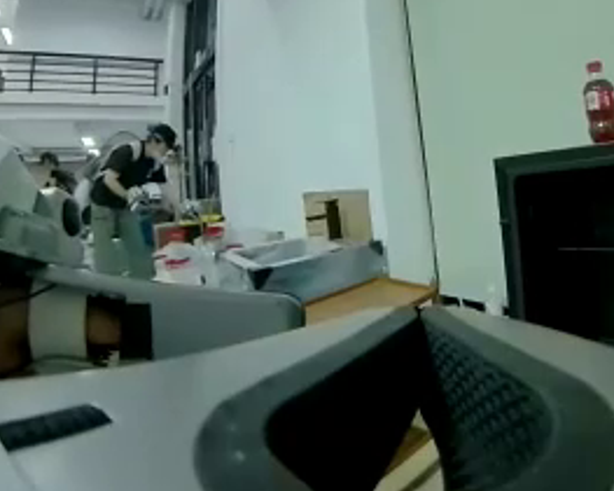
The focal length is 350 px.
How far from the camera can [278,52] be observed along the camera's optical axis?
1978mm

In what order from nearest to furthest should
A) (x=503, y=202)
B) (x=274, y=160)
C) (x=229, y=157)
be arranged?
(x=503, y=202) → (x=274, y=160) → (x=229, y=157)

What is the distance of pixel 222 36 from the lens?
9.805 feet

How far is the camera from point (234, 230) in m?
2.451

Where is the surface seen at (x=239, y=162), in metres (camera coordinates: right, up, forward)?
(-0.549, 0.631, 2.821)

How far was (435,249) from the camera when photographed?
1.407 meters

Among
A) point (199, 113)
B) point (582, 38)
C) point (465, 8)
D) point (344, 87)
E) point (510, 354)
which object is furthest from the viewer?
point (199, 113)

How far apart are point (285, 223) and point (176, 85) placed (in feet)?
15.272

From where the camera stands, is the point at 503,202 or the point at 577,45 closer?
the point at 503,202

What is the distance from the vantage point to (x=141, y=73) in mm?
5779

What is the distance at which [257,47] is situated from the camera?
2.274m

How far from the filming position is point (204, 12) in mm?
4574

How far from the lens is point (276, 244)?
1.649m

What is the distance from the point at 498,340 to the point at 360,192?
1.400m

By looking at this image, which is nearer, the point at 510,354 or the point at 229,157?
the point at 510,354

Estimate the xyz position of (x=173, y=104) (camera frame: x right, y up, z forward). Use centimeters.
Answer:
(-227.6, 216.6, 559.1)

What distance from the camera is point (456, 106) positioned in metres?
1.152

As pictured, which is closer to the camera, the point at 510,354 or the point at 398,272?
the point at 510,354

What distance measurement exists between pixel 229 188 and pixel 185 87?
3.491 metres

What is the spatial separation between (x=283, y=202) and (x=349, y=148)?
76.5 cm

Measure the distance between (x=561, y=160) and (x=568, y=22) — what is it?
0.700 m

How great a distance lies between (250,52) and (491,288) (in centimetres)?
226.1

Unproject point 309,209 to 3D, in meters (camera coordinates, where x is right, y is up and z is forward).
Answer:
(0.007, 0.158, 1.603)
